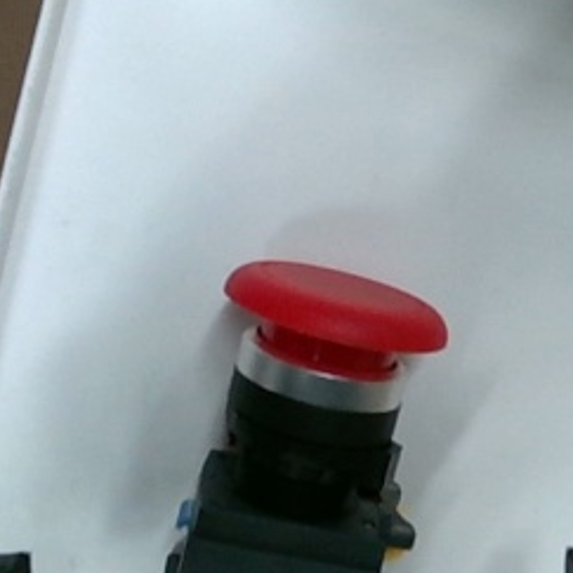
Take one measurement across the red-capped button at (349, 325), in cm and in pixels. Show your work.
Real size: about 3.5 cm
Endpoints: (228, 291), (434, 350)
Size in the image = sqrt((434 - 228)^2 + (350 - 291)^2) = 214 px
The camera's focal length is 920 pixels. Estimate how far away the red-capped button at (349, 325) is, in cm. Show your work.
Depth = focal length * real size / size in the image = 920 * 3.5 / 214 = 15.0 cm
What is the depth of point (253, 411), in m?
0.150
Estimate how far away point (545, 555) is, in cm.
18.7
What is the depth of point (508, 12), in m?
0.175
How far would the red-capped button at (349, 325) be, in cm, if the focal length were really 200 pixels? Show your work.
Depth = focal length * real size / size in the image = 200 * 3.5 / 214 = 3.3 cm
